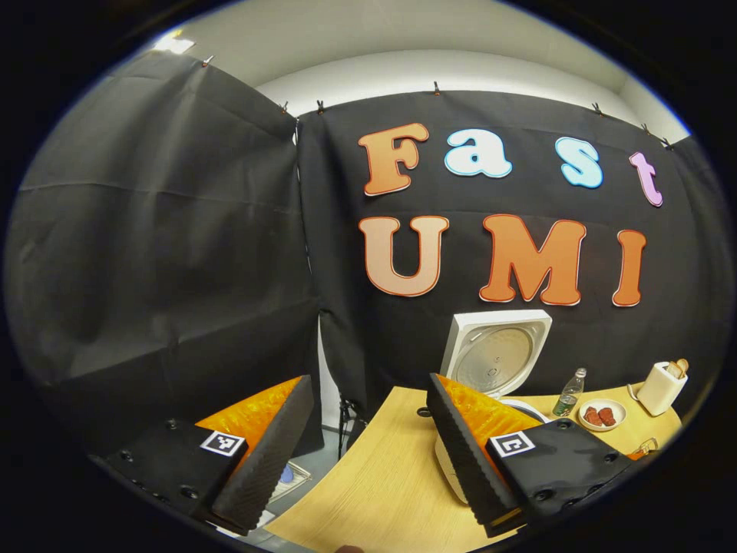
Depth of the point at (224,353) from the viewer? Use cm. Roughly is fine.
52 centimetres
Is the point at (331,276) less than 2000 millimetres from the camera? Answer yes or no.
Yes
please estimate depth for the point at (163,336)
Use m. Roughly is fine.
0.37 metres
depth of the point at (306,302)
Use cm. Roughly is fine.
93 centimetres
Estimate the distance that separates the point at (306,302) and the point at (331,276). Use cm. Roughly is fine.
15 centimetres
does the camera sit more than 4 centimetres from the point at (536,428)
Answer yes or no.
Yes
